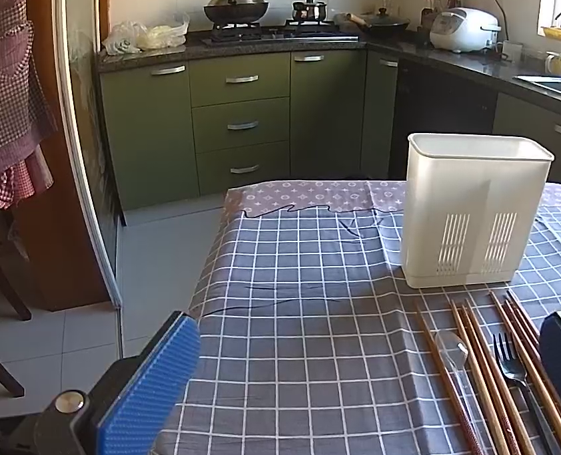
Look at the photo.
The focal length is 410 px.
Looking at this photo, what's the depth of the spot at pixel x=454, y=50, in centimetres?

160.0 centimetres.

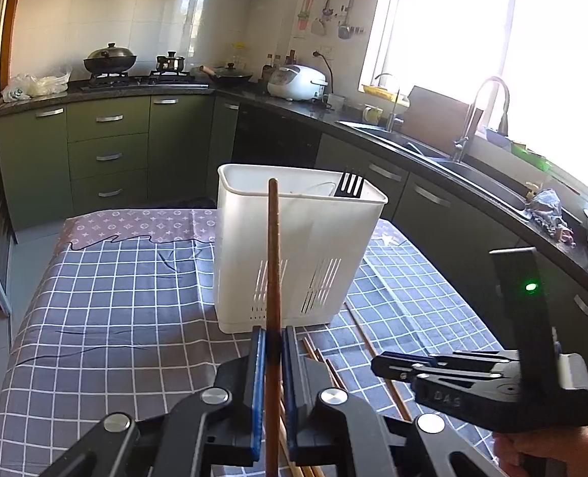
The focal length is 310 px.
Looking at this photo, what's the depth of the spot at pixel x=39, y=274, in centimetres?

113.7 centimetres.

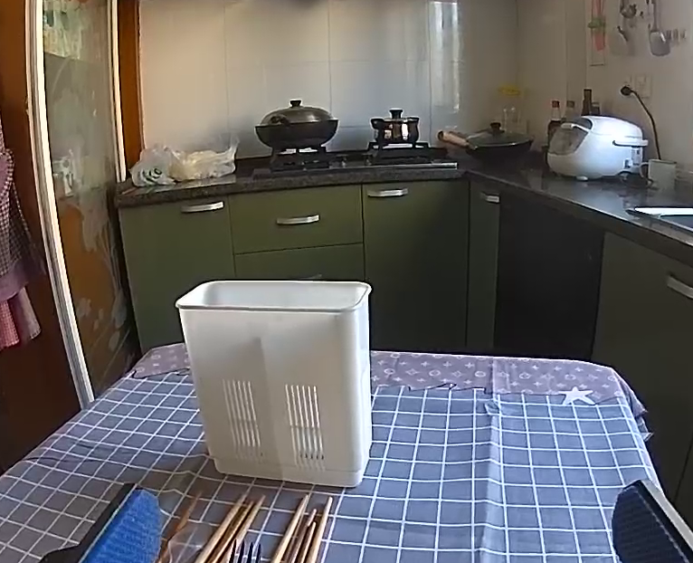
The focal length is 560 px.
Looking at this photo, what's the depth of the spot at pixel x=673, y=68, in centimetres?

150.4 centimetres.

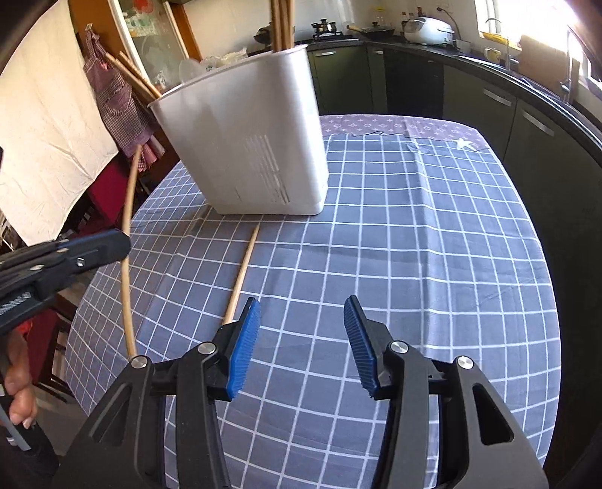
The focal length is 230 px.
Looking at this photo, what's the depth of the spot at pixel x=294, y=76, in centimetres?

12.4 centimetres.

